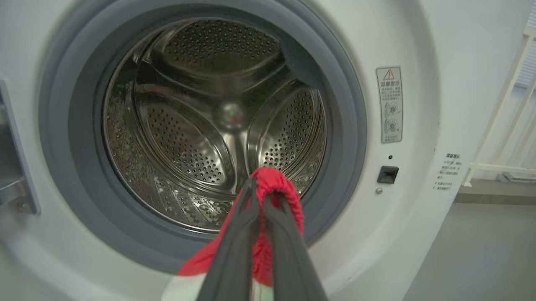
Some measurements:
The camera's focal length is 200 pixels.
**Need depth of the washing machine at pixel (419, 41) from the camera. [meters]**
Roughly 0.178 meters.

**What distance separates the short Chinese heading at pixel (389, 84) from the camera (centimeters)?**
It's roughly 19.7 centimeters from the lens.

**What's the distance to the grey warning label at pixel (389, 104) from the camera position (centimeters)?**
The depth is 20.4 centimeters.

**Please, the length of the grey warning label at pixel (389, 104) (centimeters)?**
around 7.9 centimeters

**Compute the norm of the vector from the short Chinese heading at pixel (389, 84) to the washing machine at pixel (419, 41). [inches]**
The distance is about 1.7 inches.

